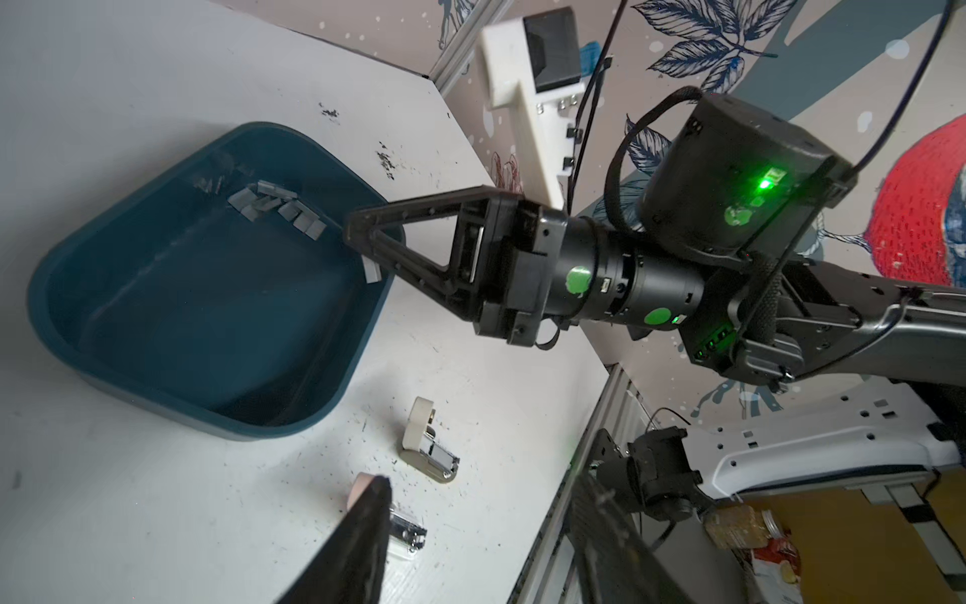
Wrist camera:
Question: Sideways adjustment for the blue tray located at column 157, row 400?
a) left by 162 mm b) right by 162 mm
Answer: a

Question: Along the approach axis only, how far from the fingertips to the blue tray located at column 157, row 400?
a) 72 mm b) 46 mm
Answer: a

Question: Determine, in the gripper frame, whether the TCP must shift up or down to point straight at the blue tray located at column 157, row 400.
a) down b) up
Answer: a

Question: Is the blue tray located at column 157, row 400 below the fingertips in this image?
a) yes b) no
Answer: b

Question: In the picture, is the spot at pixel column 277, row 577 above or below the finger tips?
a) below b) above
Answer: a

